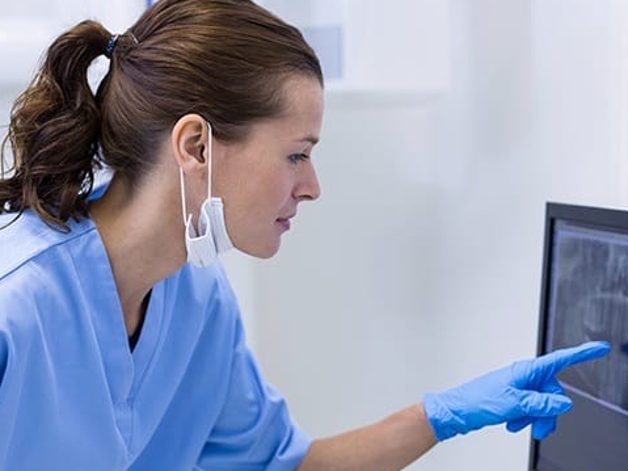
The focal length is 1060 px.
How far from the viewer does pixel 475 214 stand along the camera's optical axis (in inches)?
80.8

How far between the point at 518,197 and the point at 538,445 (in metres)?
0.67

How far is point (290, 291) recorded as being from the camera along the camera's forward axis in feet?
7.55

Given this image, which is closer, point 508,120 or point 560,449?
point 560,449

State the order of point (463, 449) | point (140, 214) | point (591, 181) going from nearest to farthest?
point (140, 214), point (591, 181), point (463, 449)

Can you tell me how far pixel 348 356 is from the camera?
2.33m

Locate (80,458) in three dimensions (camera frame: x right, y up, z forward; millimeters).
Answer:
(-268, -256, 1216)

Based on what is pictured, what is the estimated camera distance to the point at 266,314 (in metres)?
2.31

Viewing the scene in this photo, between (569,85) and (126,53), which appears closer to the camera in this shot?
(126,53)

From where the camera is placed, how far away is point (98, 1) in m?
1.77

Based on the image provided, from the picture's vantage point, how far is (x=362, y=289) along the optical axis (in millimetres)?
2300

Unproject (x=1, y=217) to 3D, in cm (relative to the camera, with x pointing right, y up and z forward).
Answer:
(-36, 2, 124)

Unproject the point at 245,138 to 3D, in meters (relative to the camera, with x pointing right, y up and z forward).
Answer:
(-0.08, 0.11, 1.21)

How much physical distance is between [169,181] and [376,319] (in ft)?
3.73

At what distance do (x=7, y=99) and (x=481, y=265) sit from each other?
97 cm

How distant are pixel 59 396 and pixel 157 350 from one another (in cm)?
20

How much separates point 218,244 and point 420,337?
43.9 inches

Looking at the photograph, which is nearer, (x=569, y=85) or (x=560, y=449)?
(x=560, y=449)

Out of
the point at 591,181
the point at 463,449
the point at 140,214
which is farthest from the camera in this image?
the point at 463,449

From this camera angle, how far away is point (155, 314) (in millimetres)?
1342

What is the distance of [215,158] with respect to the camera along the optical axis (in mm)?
1209

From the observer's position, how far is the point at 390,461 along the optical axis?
1.42 m

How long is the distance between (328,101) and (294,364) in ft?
2.46
